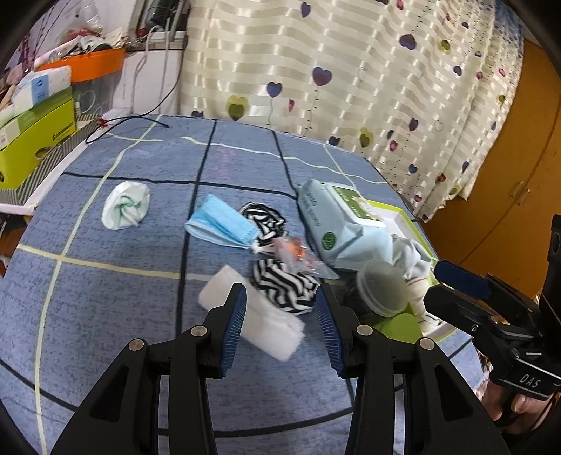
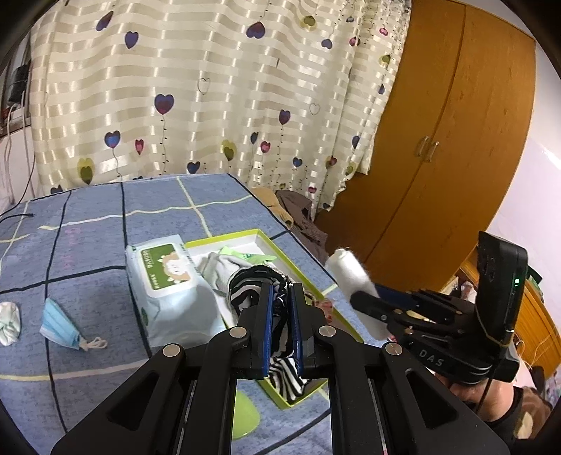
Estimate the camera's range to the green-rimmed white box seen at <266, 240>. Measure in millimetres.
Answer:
408 mm
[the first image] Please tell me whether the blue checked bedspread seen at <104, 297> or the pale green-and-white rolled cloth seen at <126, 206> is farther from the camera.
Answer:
the pale green-and-white rolled cloth
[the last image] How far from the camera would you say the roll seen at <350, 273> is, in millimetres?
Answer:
187 mm
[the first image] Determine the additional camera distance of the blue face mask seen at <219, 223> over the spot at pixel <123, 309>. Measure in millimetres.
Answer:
82 mm
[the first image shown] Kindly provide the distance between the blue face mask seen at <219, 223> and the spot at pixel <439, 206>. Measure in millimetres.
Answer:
1108 mm
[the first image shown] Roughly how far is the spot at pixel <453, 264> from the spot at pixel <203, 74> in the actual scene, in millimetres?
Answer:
639 mm
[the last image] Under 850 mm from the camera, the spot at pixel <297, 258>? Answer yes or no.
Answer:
yes
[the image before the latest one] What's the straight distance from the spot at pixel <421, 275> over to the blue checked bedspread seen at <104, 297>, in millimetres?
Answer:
400 mm
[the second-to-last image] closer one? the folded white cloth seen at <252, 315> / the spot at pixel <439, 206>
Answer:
the folded white cloth seen at <252, 315>
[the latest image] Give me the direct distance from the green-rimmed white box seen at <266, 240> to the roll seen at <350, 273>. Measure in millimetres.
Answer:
240 mm
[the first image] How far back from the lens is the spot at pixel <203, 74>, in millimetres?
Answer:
429 mm
